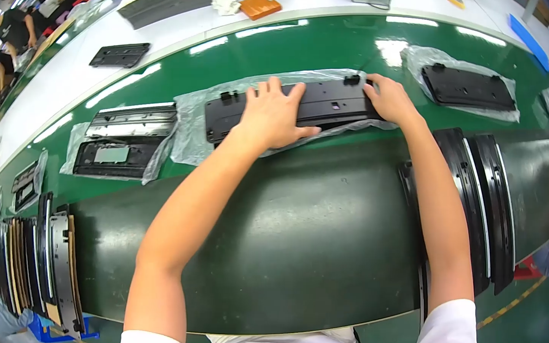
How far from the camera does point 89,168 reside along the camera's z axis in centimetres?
52.3

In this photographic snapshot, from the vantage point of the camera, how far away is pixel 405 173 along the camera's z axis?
38.5 centimetres

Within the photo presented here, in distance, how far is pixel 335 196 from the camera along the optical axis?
406mm

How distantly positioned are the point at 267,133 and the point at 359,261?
0.26 metres

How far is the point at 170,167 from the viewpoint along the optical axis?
0.50 m

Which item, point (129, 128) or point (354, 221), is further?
point (129, 128)

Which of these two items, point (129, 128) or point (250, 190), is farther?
point (129, 128)

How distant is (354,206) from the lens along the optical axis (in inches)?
15.61

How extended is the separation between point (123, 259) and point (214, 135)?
36.2 cm

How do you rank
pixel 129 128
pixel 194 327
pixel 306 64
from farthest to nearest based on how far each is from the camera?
1. pixel 306 64
2. pixel 129 128
3. pixel 194 327

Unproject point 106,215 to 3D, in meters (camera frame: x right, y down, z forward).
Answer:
(-0.425, 0.104, 0.476)

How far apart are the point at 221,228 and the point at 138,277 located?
19.5 centimetres

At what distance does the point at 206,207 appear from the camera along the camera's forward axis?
0.992ft

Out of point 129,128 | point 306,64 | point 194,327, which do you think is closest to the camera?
point 194,327

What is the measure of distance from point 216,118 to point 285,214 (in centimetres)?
21.8

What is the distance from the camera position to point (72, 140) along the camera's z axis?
53.6 centimetres

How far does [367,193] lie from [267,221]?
18.9 cm

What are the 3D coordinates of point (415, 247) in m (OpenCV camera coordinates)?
(0.268, 0.130, 0.361)

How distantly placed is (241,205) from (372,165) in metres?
0.26

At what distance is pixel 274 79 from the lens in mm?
403

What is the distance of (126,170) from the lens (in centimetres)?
49.5

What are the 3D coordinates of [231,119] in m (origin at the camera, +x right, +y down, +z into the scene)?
(-0.079, -0.099, 0.431)
